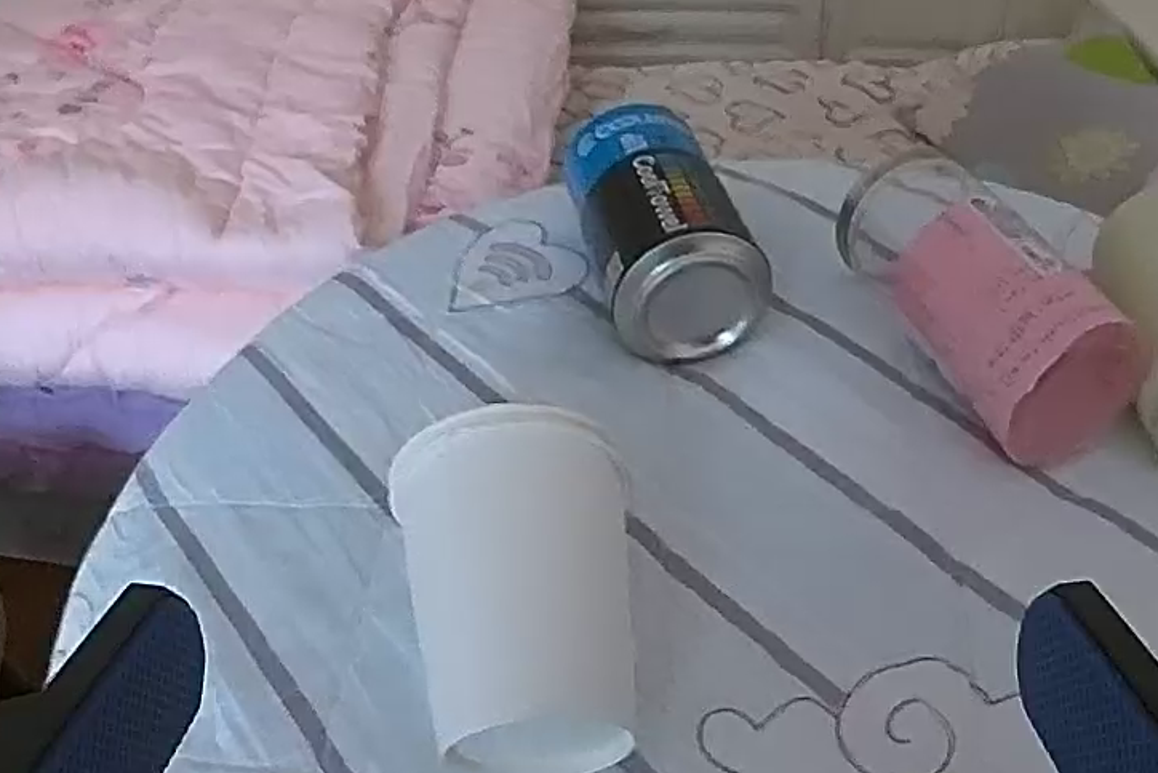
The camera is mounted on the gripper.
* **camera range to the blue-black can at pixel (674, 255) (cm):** 35.7
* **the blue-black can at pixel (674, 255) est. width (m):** 0.058
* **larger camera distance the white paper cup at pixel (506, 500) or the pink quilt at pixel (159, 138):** pink quilt
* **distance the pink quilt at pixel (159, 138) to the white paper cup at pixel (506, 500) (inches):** 31.2
